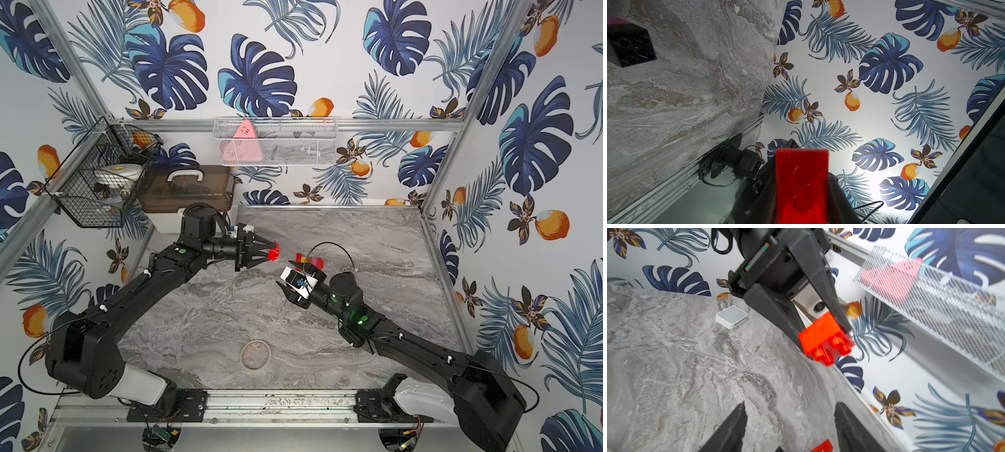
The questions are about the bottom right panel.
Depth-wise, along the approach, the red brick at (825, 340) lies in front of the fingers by 31 millimeters.
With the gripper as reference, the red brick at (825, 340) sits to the right.
